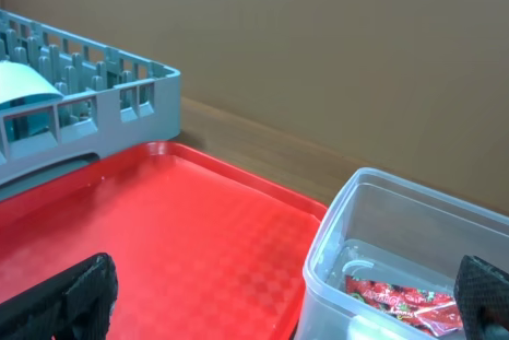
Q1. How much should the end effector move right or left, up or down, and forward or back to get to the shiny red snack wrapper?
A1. 12.5 cm to the right / 20.0 cm down / 15.8 cm forward

